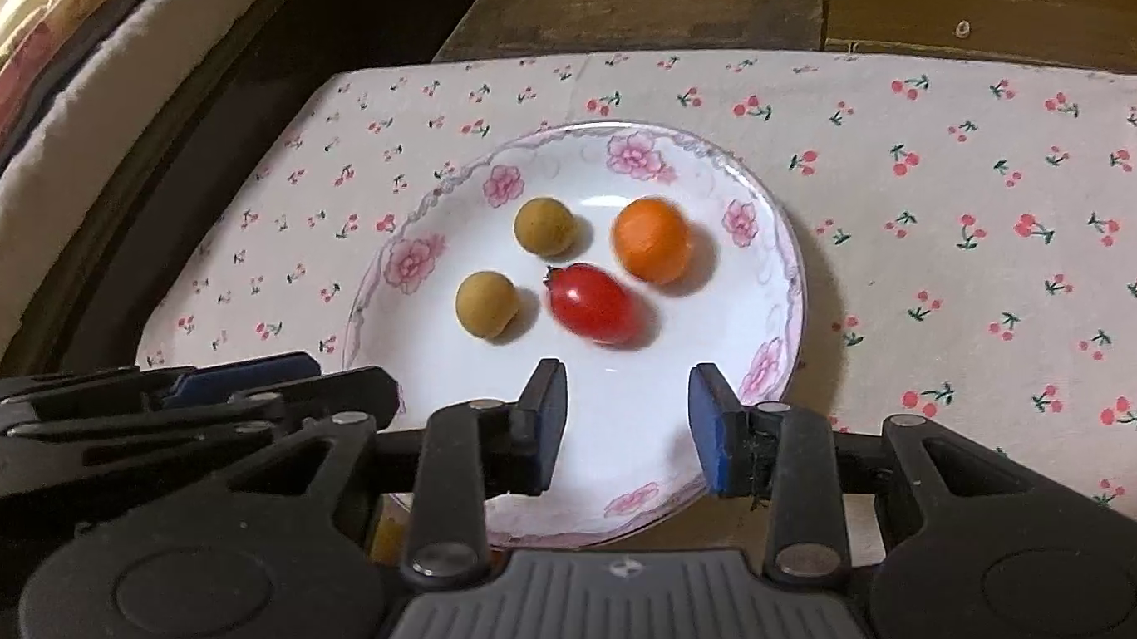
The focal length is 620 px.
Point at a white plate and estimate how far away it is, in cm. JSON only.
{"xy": [774, 254], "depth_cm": 22.7}
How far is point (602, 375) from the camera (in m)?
0.24
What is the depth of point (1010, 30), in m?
0.67
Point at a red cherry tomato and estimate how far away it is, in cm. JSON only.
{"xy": [593, 304], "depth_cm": 23.7}
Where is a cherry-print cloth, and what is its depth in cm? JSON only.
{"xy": [994, 238], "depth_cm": 23.1}
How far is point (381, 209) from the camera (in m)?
0.34
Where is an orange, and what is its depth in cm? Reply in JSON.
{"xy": [653, 239], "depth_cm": 24.4}
